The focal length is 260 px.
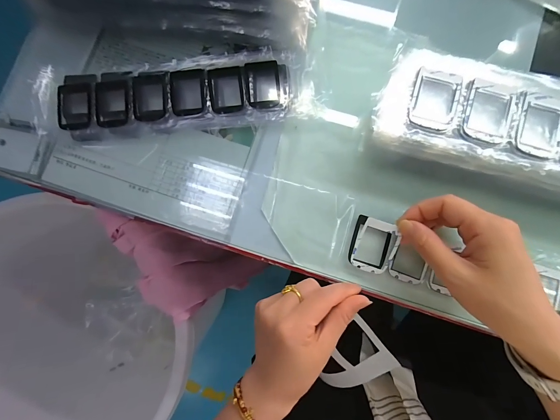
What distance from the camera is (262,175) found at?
282 millimetres

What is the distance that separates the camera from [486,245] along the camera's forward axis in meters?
0.18

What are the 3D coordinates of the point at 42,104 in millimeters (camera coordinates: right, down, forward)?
(-261, -115, 290)

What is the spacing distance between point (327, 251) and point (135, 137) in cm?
24.0

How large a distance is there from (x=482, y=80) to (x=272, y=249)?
0.24m

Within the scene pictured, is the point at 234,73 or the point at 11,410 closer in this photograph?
the point at 234,73

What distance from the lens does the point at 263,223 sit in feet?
0.91

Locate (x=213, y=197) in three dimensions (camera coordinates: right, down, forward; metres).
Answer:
(-0.071, -0.014, 0.281)

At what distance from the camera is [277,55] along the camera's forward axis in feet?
0.94

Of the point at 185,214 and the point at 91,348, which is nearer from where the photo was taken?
the point at 185,214

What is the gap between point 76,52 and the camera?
31.0cm

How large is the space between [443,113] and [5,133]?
0.45m

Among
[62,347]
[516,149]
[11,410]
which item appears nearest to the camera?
[516,149]

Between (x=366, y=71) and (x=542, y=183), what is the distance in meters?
0.19

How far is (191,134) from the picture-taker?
0.29 m

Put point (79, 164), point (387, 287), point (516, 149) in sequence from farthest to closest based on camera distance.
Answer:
point (79, 164) → point (387, 287) → point (516, 149)

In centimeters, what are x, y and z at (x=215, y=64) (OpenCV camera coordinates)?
(-7.0, -15.9, 28.9)

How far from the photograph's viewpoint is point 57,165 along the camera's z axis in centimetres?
29.0

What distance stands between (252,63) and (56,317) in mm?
773

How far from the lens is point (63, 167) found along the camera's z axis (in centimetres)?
28.9

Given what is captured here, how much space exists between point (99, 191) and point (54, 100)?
0.374ft

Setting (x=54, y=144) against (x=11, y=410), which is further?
(x=11, y=410)

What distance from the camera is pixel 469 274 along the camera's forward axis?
0.620 ft
